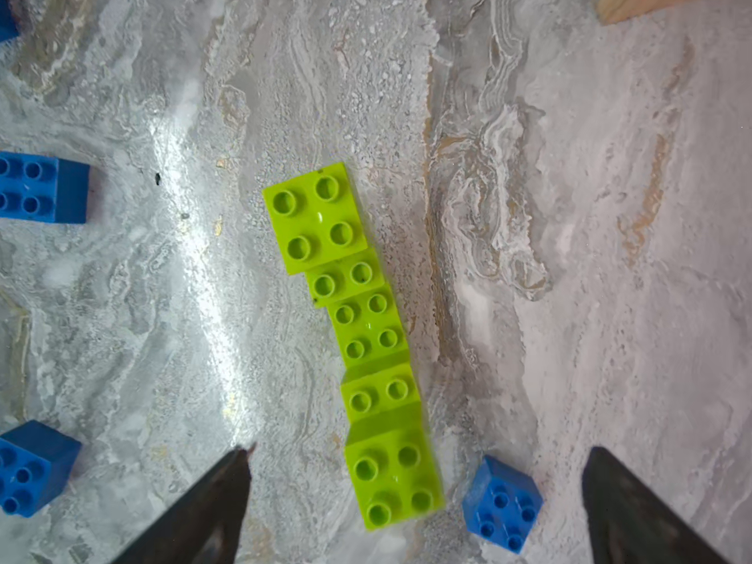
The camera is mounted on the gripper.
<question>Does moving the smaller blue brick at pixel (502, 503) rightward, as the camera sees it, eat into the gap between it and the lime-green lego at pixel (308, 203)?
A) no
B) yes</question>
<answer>A</answer>
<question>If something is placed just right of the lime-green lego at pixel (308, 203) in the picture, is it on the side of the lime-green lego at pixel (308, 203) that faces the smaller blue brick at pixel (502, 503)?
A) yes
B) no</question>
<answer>A</answer>
